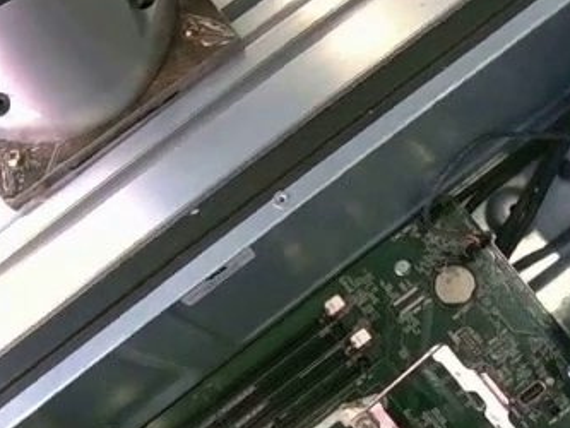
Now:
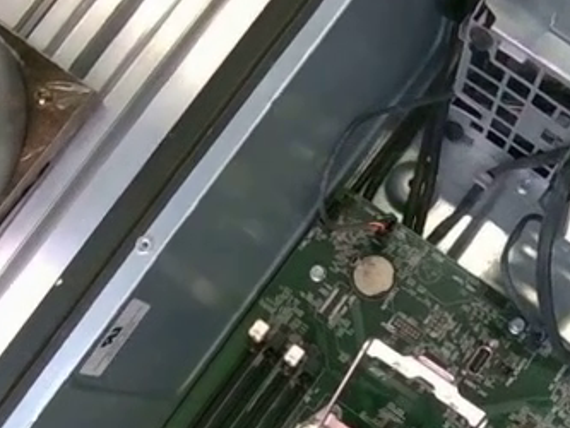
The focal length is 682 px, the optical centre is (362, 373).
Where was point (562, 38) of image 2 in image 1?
out of view
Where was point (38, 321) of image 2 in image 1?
[165, 241]
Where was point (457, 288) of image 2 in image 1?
[529, 319]
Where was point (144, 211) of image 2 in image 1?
[289, 169]
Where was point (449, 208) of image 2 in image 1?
[541, 241]
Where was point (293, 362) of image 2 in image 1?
[358, 344]
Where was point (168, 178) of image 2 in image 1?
[320, 145]
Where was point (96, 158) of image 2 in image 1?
[223, 100]
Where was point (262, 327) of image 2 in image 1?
[338, 303]
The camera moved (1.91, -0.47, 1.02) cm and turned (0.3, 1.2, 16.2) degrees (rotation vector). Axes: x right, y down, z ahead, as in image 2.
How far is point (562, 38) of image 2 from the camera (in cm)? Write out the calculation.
Same point in image 1: out of view, so can't triangulate
Estimated depth ≈ 26.0 cm
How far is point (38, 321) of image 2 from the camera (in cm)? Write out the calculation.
Same point in image 1: (165, 241)
Lens distortion: small
With the camera's turn undone = (165, 241) rotated by (-0.3, -1.2, -16.2) degrees = (121, 306)
Parallax in x = 121 − 38 = 83 px
Pixels from centre = 121 − 362 = -241 px
Depth = (focal length × move right − pixels from centre × move ahead) ÷ parallax = (682 × 1.91 − (-241) × 1.02) ÷ 83 = (1302.62 − (-245.82)) ÷ 83 = 1548.44 ÷ 83 = 18.7 cm
